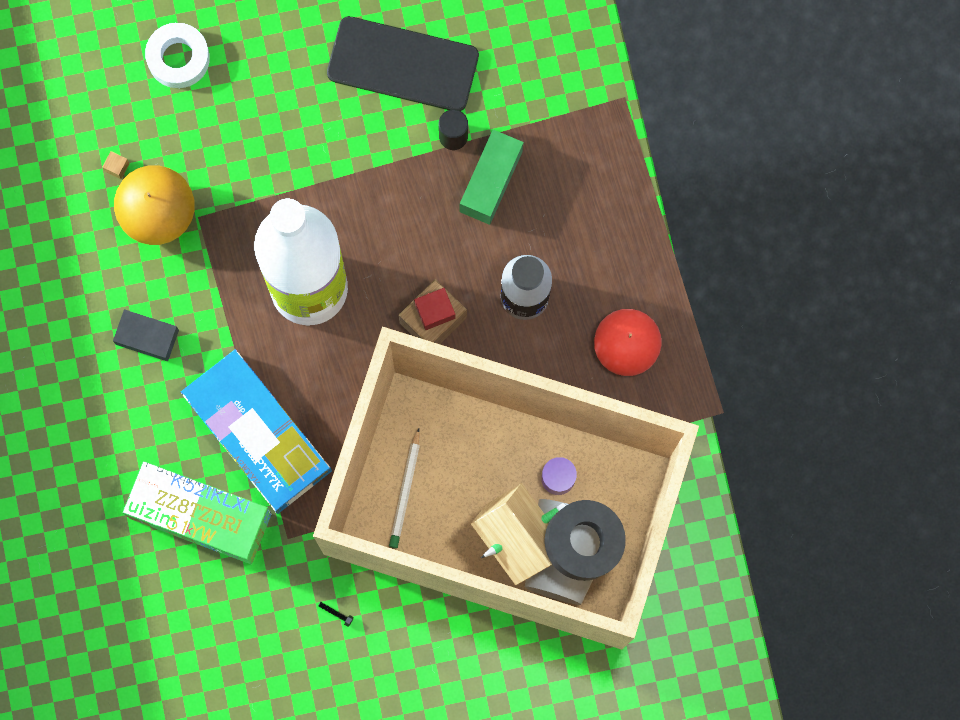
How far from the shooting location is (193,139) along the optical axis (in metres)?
2.423

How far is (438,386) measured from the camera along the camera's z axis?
93.59 inches

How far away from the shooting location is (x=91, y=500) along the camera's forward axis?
2359 millimetres

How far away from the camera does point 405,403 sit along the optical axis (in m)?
2.374

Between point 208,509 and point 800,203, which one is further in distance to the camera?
point 800,203

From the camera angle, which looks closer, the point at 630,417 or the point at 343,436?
the point at 630,417

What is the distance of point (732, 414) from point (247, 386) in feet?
3.499

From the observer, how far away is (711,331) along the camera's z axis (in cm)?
327.7

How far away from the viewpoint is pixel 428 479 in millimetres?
2361

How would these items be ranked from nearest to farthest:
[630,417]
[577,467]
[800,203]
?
[630,417], [577,467], [800,203]

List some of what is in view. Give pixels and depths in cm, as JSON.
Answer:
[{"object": "cylinder", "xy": [558, 476], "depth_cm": 233.2}, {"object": "bottle", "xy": [526, 287], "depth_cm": 228.4}]

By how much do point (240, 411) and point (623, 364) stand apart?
0.370m

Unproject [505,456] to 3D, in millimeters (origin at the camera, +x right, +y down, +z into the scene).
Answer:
(25, 93, 2366)

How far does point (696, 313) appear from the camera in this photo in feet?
10.767

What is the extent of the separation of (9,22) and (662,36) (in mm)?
1163

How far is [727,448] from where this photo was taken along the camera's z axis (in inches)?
127.95

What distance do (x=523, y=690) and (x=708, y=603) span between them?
0.196 metres

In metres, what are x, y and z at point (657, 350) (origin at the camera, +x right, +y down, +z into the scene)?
(0.170, -0.009, 2.344)
